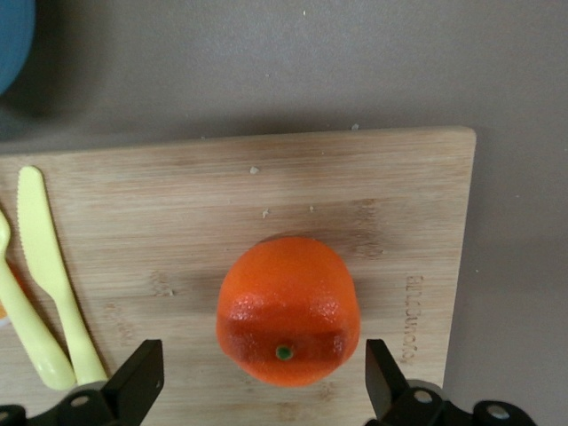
<question>Any cutting board in view?</question>
<answer>yes</answer>
<question>What's the z-distance of pixel (264, 72) from the camera? No need to be exact. Use a full sentence.</question>
<answer>The distance from the camera to pixel (264, 72) is 177 millimetres.</answer>
<question>depth from camera for the yellow-green knife
No need to be exact. Use a full sentence.</question>
<answer>The distance between the camera and the yellow-green knife comes out to 201 millimetres.</answer>
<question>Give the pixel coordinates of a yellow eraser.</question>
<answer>I can't spot any yellow eraser.</answer>
<question>Please identify which of pixel (208, 101) and pixel (526, 405) is nearest the camera. Use a full sentence.</question>
<answer>Comparing pixel (208, 101) with pixel (526, 405), the nearer to the camera is pixel (208, 101).</answer>
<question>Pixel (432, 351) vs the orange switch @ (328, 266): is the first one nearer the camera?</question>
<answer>I can't spot any orange switch.</answer>
<question>Where in the image do you see an orange, and how far from the camera (in millimeters)?</question>
<answer>(288, 311), 149 millimetres</answer>
